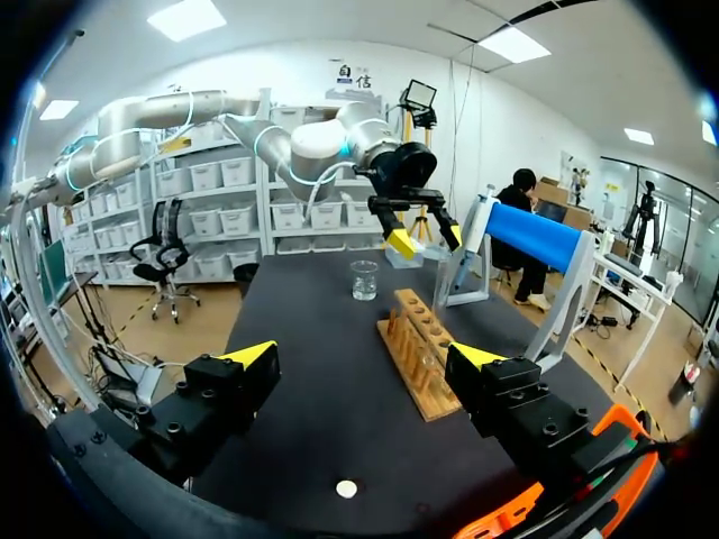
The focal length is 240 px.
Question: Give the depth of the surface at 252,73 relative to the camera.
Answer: 1696 millimetres.

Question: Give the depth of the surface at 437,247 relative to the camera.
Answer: 907 millimetres.

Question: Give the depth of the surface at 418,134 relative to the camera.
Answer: 2303 millimetres.

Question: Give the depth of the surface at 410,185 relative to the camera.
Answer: 354 millimetres.

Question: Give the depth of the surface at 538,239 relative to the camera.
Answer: 312 millimetres.

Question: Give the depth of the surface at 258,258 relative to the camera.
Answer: 2061 millimetres.

